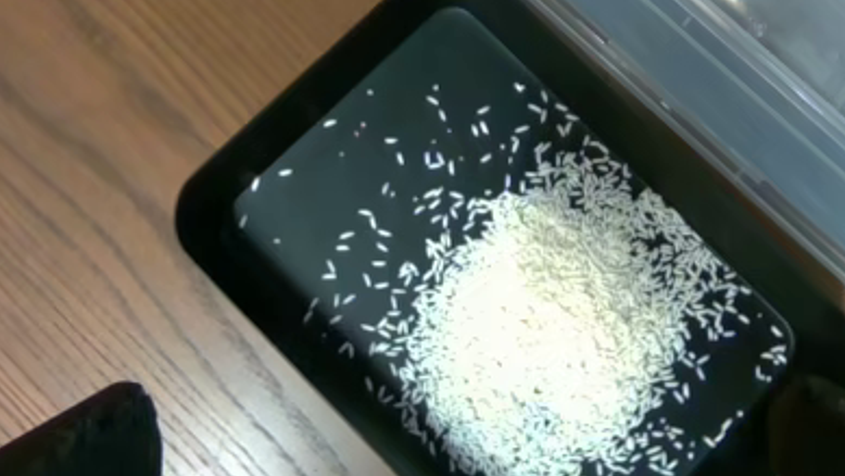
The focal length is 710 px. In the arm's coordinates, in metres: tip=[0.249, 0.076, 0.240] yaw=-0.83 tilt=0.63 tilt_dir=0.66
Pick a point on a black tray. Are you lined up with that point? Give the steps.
Black tray: at (448, 7)
Spot straight below the gripper: (426, 326)
Gap right in the image ≈ 0.008 m
Gap up in the image ≈ 0.160 m
Image right, in the arm's axes = (cos(yaw), sin(yaw)) = (cos(-0.83), sin(-0.83)) = (0.675, -0.738)
Image up, in the arm's axes = (-sin(yaw), cos(yaw)) = (0.738, 0.675)
Move = gap right × image right + gap up × image up = 0.008 × (0.675, -0.738) + 0.160 × (0.738, 0.675) = (0.123, 0.102) m
Target = tip + move = (0.249, 0.076) + (0.123, 0.102) = (0.372, 0.178) m
Length of the move = √(0.123² + 0.102²) = 0.160 m
Lined up (within 0.02 m)? 0.160 ≥ 0.02, so no
